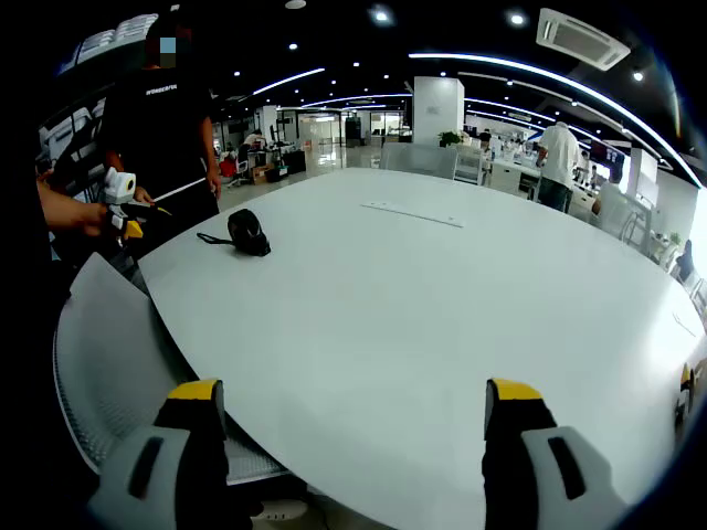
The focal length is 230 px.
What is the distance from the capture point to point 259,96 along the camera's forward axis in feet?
14.715

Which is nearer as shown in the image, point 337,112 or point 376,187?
point 376,187

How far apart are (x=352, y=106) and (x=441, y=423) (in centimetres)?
676.8

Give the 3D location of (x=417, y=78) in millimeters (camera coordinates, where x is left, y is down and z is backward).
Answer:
(-1227, -4045, -3492)

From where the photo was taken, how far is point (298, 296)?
1.114 feet

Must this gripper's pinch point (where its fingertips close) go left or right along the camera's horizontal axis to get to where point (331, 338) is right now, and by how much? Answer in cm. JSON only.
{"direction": "left", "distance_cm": 3.6}

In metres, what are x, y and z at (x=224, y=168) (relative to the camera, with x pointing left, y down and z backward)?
(2.920, -2.297, -4.145)

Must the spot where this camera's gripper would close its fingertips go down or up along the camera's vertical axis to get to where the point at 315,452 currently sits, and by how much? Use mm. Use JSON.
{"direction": "down", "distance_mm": 97}

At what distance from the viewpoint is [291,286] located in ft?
1.185

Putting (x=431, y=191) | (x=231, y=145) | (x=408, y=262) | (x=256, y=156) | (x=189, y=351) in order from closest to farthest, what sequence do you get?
(x=189, y=351)
(x=408, y=262)
(x=431, y=191)
(x=256, y=156)
(x=231, y=145)

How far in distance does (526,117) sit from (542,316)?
6.591 meters

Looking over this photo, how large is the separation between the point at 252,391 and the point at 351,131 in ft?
20.225

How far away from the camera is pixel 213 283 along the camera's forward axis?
0.372m

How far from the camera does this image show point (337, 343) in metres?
0.268

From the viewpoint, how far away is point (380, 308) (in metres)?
0.316

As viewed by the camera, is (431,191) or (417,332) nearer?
(417,332)

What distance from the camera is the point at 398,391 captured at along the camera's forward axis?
21.4cm

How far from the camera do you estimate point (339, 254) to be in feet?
1.438

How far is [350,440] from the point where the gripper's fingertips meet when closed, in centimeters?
10.1

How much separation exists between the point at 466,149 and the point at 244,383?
316.4cm

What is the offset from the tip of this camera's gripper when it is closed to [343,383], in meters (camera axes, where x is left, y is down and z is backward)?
(0.020, 0.053, -0.098)

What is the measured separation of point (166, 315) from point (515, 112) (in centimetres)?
721.6

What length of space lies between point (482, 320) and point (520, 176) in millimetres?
3106

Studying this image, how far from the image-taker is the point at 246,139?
413.1 cm

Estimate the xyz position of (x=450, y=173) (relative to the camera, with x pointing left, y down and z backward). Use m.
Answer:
(-0.466, -0.502, -1.041)

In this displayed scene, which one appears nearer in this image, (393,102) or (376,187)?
(376,187)

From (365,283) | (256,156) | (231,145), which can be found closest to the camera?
(365,283)
